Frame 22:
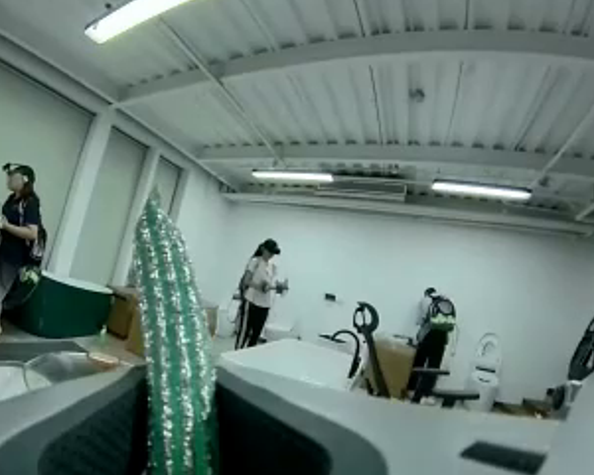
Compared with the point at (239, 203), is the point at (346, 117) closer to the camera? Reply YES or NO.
YES
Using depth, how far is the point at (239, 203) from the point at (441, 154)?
around 3.24 m
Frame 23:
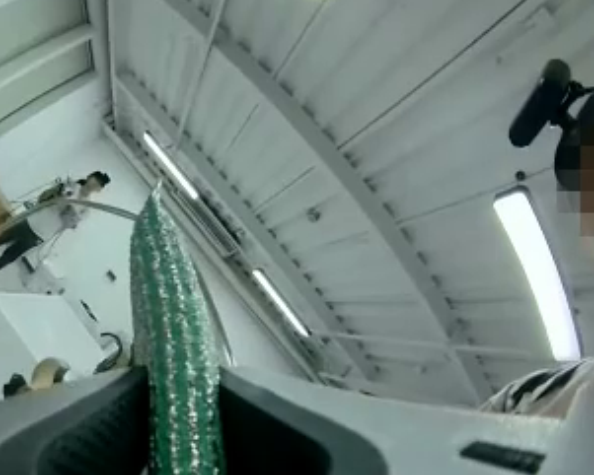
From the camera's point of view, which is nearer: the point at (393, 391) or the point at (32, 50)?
the point at (32, 50)
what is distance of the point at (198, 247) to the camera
around 4.52 m
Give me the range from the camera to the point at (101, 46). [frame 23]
around 2.75 m
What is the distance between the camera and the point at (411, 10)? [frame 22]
around 1.82 m
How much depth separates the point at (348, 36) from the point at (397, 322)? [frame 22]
around 2.39 m
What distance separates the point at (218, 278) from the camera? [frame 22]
around 5.15 m
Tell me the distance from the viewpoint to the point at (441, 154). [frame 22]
around 3.53 m
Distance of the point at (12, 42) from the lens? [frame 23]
around 1.72 m
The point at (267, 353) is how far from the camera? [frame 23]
around 4.88 m
